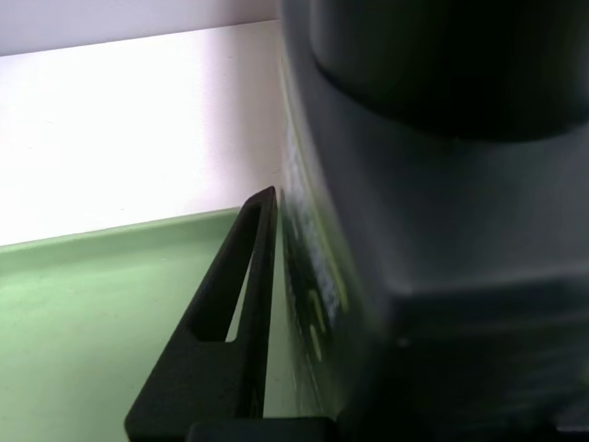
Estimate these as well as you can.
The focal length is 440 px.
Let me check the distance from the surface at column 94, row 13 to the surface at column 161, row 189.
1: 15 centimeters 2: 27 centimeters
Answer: 1
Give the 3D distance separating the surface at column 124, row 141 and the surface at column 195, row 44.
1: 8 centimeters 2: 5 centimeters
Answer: 1
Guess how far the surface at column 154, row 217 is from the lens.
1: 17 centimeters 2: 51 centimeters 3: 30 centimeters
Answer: 1
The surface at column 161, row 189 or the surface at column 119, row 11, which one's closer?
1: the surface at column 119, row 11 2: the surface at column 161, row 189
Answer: 2
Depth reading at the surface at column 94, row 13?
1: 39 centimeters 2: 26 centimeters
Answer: 2
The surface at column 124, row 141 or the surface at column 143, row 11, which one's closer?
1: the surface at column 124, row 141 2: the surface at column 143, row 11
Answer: 1
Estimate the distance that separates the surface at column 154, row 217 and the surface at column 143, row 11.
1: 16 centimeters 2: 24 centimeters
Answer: 1
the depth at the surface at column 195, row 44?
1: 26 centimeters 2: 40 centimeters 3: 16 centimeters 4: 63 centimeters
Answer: 1
